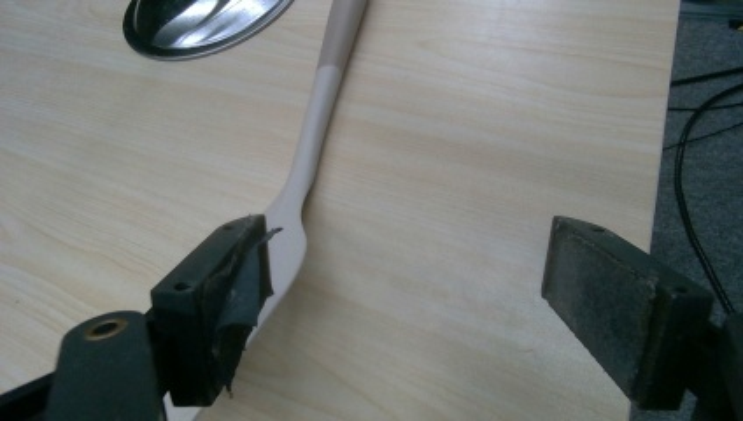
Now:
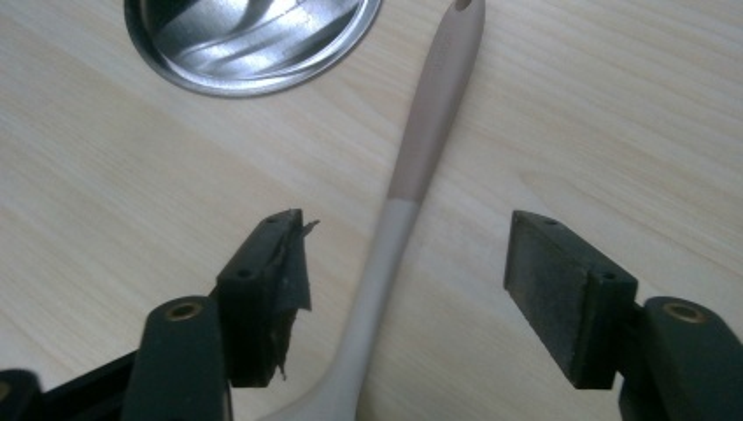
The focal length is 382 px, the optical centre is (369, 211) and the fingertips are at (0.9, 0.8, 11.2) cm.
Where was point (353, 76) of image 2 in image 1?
[289, 23]
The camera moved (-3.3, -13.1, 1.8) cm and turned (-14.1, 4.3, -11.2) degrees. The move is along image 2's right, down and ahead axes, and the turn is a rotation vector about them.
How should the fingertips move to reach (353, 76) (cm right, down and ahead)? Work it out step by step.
Match in image 1: (289, 23)
Lens distortion: small
Corrected for the turn = (289, 23) rotated by (14.1, -4.3, 11.2) degrees = (297, -136)
Parallax in y = -136 - 76 = -212 px
Pixels from centre = -136 - 211 = -347 px
Depth = (focal length * move down - pixels from centre * move ahead) / parallax = (382 * (-13.1) - (-347) * 1.8) / (-212) = (-5004.2 - (-624.6)) / (-212) = -4379.6 / (-212) = 20.7 cm
Right of the camera = (x - centre x) * depth / focal length = (353 - 369) * 20.7 / 382 = -0.9 cm
Down from the camera = (y - centre y) * depth / focal length = (76 - 211) * 20.7 / 382 = -7.3 cm
From the fingertips = (right, down, depth) - fingertips = (-0.9, -7.3, 20.7) - (0.9, 0.8, 11.2) = (-1.8, -8.1, 9.5) cm
Between the fingers? no
